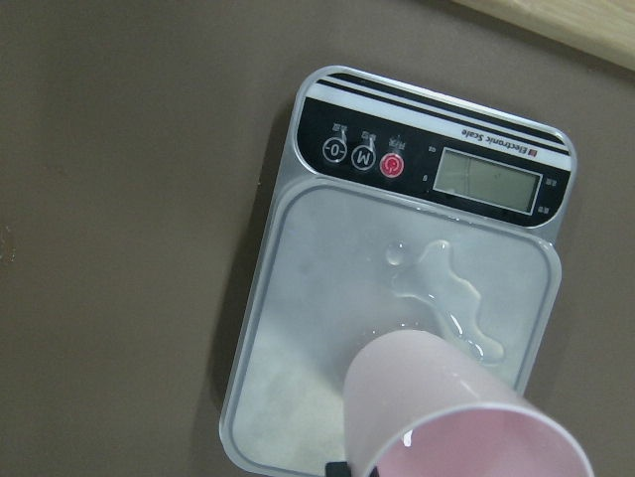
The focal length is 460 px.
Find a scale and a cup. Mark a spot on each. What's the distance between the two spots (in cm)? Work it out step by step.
Scale: at (420, 199), depth ≈ 22.7 cm
Cup: at (429, 412), depth ≈ 14.4 cm
Difference in the image plane ≈ 7.6 cm
Depth difference = 22.7 - 14.4 = 8.3 cm
Distance = √(difference in the image plane² + depth difference²) = √(7.6² + 8.3²) = 11.3 cm
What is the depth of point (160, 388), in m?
0.251
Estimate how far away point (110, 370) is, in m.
0.247
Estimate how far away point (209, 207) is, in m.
0.240
